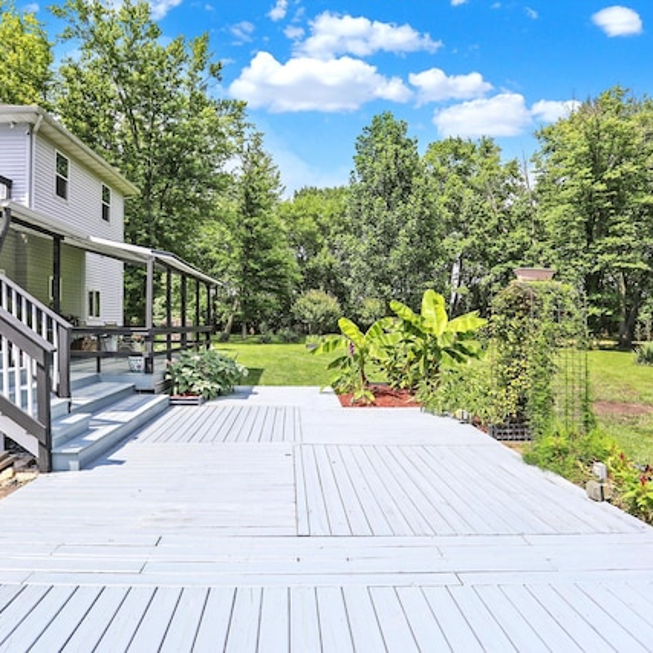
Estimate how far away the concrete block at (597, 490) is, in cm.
433.6
